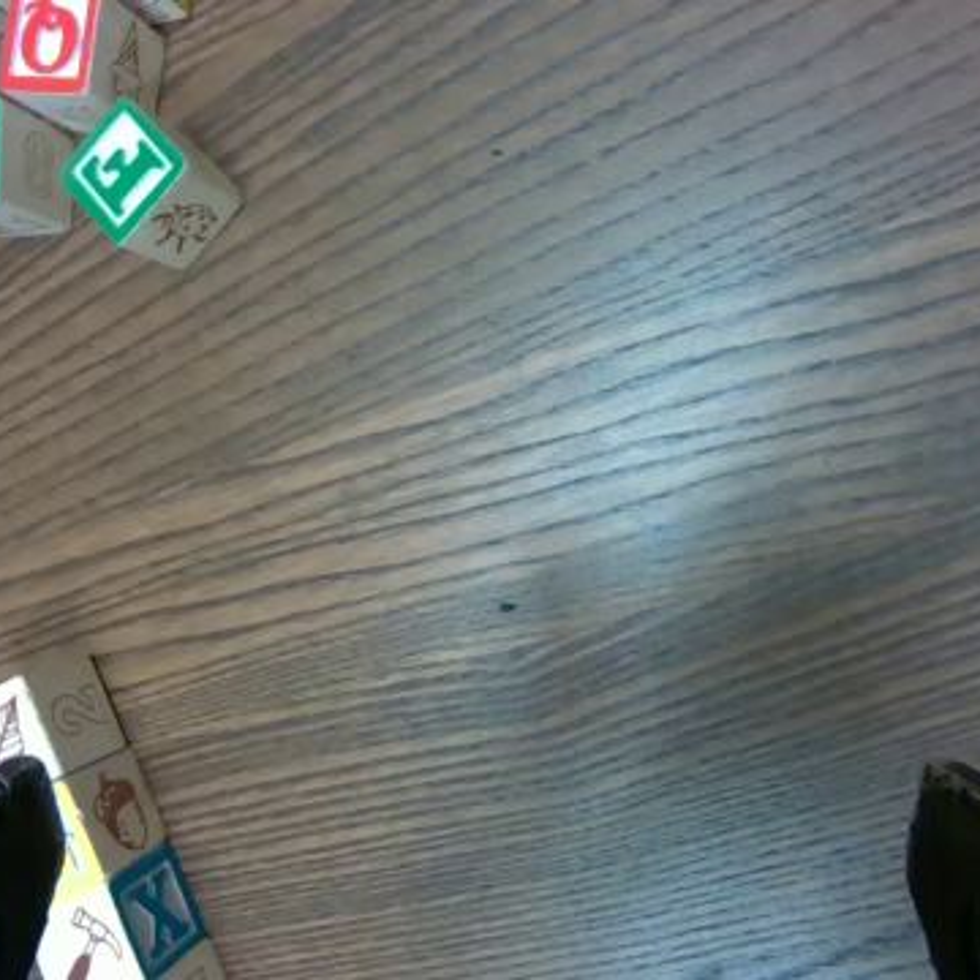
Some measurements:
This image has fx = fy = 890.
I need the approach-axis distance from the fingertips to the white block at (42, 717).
In the pointing direction, the distance still to close between the jaws and the white block at (42, 717) is 11.9 centimeters.

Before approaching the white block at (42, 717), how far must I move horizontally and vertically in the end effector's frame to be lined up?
In the tool frame, pointing the fingers straight at the white block at (42, 717) calls for a shift of 12.0 centimeters to the left and 8.6 centimeters down.

